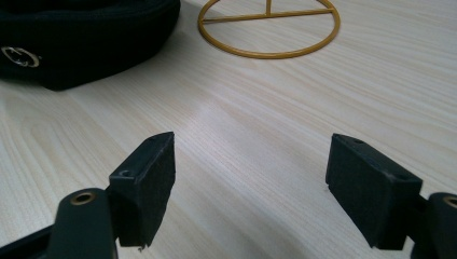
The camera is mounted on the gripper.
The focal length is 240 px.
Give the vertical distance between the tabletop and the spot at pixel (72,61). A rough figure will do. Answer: ~2 cm.
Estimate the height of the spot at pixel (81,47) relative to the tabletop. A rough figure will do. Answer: ~3 cm.
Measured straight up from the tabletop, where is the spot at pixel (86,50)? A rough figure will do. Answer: ~3 cm.
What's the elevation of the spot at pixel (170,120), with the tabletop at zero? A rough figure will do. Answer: ~0 cm.
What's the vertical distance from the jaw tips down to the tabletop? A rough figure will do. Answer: ~5 cm.
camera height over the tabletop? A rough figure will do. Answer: ~14 cm.
